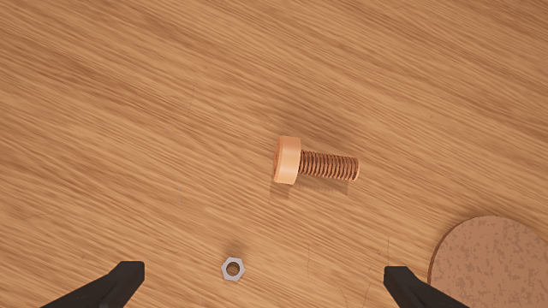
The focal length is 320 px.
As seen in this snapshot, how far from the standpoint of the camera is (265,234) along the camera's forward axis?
20.8 centimetres

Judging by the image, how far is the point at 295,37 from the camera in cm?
24.8

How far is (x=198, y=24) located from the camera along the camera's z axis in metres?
0.239

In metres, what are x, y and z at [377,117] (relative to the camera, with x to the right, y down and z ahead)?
(0.077, -0.027, 0.240)

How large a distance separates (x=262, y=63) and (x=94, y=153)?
5.12 inches

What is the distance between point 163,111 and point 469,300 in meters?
0.240

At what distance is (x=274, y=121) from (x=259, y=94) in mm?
23

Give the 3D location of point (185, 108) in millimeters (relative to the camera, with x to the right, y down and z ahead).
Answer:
(-61, -32, 222)

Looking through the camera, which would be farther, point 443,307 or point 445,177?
point 445,177

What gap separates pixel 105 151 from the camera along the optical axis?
20.7 centimetres

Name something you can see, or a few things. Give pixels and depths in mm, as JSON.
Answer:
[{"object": "coaster", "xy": [491, 264], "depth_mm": 219}, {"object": "nut", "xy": [235, 275], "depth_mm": 193}, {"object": "bolt", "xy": [309, 162], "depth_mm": 203}]

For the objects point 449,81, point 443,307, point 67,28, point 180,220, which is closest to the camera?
point 443,307

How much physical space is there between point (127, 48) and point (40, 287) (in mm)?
160

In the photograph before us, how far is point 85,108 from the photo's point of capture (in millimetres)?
212

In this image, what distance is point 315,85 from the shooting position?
9.44 inches

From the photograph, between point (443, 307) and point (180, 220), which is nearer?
point (443, 307)

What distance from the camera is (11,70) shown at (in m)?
0.212

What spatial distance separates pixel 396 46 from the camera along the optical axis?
25.9cm
